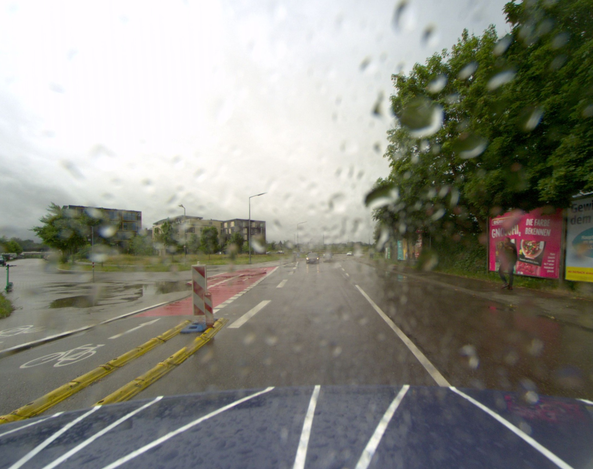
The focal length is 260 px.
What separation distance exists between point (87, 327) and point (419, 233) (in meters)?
17.2

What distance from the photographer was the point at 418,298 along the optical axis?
28.1 ft

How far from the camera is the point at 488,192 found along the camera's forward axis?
7535 millimetres

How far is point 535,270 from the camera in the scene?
879 cm

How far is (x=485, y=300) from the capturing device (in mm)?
7687

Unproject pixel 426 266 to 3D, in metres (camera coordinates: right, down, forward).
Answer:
(9.27, 2.30, 17.73)

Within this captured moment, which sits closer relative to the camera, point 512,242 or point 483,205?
point 483,205

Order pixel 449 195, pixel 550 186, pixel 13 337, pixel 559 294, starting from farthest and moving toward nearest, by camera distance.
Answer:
pixel 449 195 > pixel 559 294 > pixel 550 186 > pixel 13 337

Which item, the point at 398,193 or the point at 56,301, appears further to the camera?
the point at 398,193

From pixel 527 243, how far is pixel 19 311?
671 inches

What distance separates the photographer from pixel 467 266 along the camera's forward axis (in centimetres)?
1311

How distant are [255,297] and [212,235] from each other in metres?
47.6

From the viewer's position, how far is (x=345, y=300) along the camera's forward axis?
8185mm

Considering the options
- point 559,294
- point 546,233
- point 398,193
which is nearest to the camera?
point 559,294

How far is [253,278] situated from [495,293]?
495 inches

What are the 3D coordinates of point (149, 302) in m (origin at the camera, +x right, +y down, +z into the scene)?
(-5.14, 2.43, 9.66)

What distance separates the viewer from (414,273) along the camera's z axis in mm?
16295

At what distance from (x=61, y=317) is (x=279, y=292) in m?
6.50

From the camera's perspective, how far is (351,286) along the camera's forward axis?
11.4 m

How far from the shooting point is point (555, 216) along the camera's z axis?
26.6 ft

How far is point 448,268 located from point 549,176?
987 cm

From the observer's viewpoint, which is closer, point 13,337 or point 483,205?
point 13,337

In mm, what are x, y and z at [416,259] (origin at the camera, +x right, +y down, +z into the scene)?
(10278, 2108, 21345)
